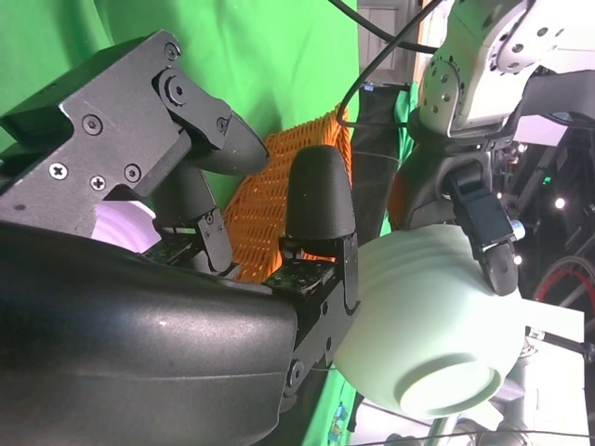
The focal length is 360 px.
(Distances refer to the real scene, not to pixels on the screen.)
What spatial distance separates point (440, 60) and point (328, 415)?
74.5 cm

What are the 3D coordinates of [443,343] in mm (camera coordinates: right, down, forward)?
(101, 86, 254)

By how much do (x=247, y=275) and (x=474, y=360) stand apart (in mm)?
176

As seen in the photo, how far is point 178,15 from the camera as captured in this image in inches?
9.89

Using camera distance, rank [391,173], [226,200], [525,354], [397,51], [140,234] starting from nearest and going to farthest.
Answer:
[140,234] → [226,200] → [391,173] → [525,354] → [397,51]

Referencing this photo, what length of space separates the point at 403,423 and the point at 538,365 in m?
0.629

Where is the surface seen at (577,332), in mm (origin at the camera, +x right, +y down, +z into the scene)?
(1309, 523, 1693)

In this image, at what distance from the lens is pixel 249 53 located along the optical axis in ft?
1.138

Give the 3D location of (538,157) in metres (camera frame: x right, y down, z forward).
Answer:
(3.349, -0.914, 5.051)

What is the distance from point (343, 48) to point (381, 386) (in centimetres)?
57.6

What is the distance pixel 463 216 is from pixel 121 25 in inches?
9.76

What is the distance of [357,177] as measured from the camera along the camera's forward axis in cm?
110.8

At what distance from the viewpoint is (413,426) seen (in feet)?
5.327

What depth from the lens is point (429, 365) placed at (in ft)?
0.848

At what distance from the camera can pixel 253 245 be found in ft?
0.976

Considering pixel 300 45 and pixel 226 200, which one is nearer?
pixel 226 200

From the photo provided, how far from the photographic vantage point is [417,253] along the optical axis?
0.883ft

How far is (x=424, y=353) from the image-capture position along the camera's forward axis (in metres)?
0.257

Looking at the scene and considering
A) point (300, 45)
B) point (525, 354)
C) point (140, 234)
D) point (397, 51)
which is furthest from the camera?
point (397, 51)

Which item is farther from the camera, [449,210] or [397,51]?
[397,51]

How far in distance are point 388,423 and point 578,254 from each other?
3944 millimetres

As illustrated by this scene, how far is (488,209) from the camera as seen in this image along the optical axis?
246 mm

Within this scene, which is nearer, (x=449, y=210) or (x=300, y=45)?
(x=449, y=210)
